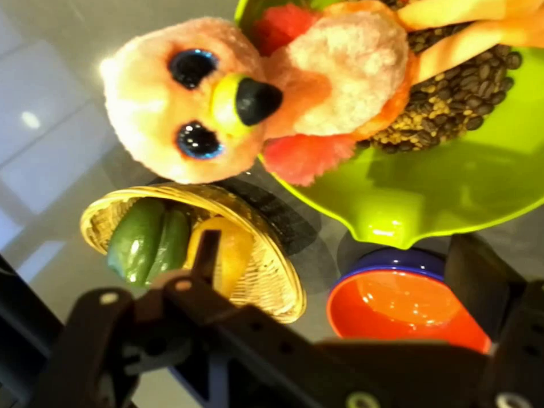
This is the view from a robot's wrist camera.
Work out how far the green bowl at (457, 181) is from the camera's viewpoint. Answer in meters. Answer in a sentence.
The depth is 0.277 m.
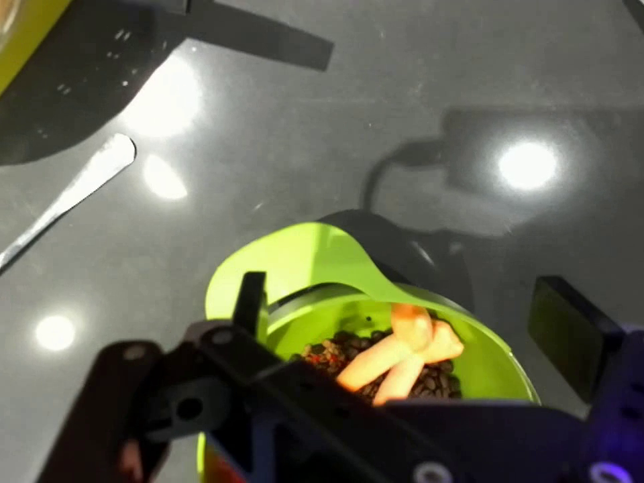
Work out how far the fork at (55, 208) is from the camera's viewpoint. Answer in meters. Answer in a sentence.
The depth is 0.317 m.
